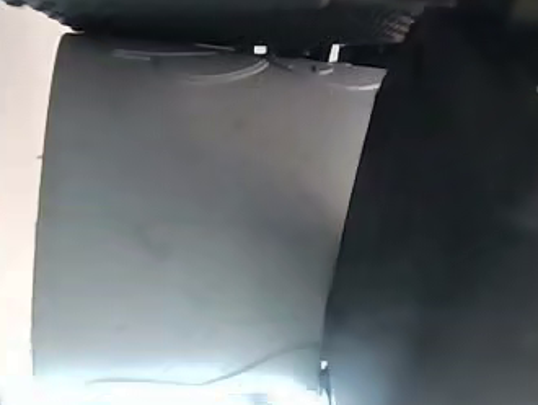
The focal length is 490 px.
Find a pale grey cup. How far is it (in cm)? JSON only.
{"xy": [183, 214], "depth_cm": 7.5}
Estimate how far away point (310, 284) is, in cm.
7.5
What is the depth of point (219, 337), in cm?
7.6
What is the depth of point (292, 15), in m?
0.065
